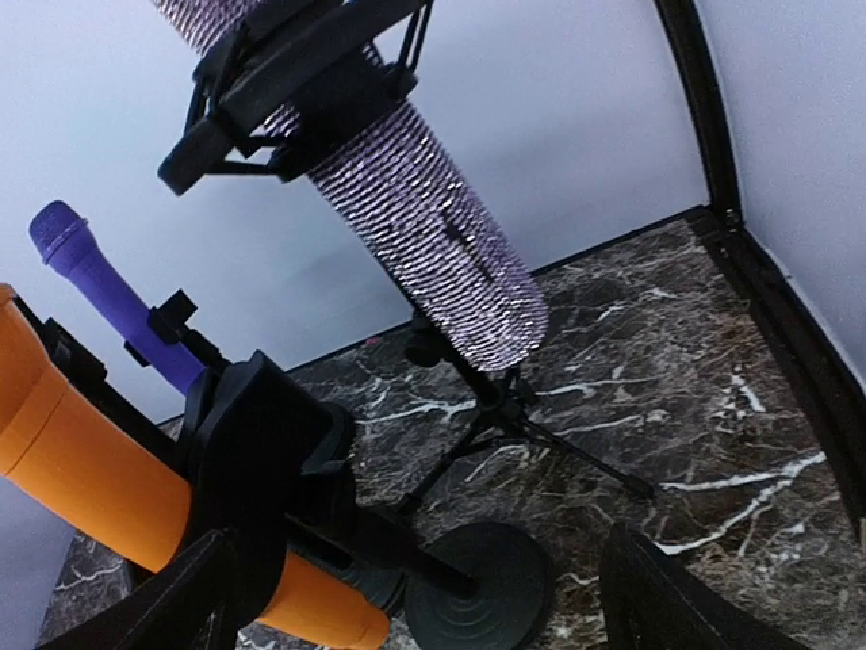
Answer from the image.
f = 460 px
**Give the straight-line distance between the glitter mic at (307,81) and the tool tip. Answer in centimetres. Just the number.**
10.6

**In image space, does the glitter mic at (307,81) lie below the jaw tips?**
No.

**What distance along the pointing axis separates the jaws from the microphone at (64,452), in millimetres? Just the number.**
8

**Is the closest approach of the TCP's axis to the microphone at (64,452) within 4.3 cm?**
No.

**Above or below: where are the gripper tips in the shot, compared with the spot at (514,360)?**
Below.

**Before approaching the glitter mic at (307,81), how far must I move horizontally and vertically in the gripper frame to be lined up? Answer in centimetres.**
2.4 left / 9.6 up

